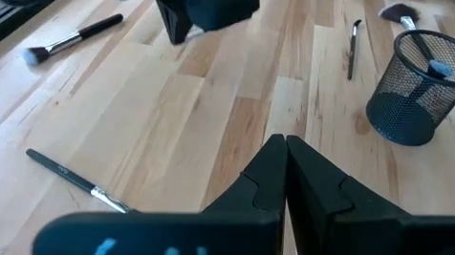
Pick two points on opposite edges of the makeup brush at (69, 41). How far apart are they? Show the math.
Physical span ≈ 12.4 cm
Edges: (24, 60), (115, 24)
Span in pixels = √((115 - 24)² + (60 - 24)²) = 98 px
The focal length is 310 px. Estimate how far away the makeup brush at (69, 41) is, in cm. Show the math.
Distance = focal length · physical span / span in pixels = 310 · 12.4 / 98 = 39.2 cm
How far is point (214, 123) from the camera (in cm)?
34.1
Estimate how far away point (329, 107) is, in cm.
37.8
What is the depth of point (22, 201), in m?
0.260
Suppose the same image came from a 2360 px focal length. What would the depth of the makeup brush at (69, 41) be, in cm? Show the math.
Distance = focal length · physical span / span in pixels = 2360 · 12.4 / 98 = 298.6 cm
